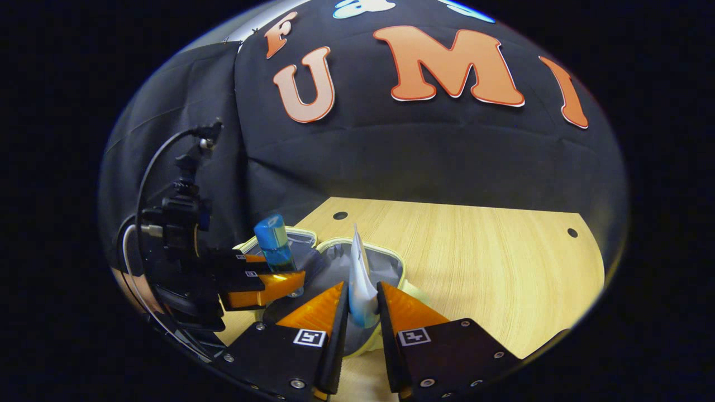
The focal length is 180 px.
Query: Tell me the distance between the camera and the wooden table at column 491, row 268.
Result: 31.1 centimeters
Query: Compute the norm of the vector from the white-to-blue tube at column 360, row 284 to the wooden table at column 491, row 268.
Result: 36.6 centimeters
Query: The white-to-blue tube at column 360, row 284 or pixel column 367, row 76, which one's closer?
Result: the white-to-blue tube at column 360, row 284
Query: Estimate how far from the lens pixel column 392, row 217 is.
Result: 57.6 centimeters
